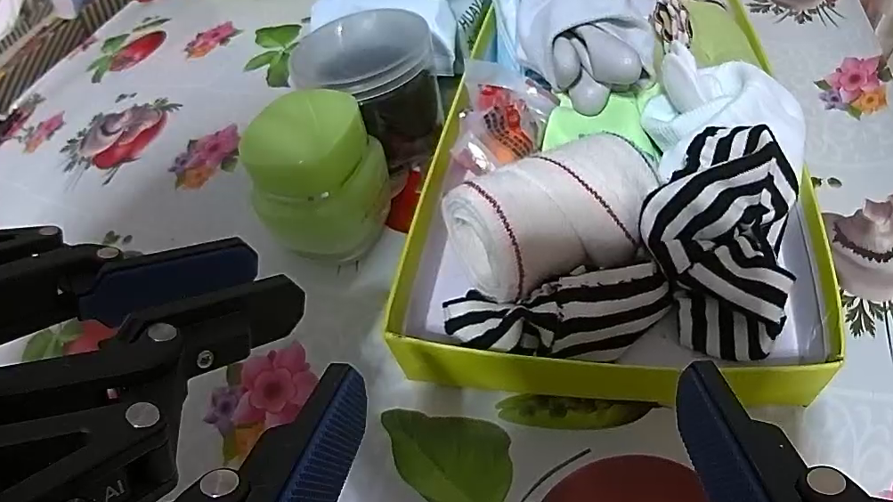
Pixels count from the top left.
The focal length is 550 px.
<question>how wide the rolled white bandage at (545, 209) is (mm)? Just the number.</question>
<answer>44</answer>
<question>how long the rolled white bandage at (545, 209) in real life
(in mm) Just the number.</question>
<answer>79</answer>
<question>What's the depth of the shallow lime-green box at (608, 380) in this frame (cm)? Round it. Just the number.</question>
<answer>17</answer>
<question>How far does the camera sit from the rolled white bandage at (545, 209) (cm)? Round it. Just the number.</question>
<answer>18</answer>
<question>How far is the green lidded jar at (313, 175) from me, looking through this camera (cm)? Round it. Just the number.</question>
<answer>19</answer>
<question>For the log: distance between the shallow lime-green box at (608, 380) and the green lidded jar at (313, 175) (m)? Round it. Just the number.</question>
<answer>0.13</answer>
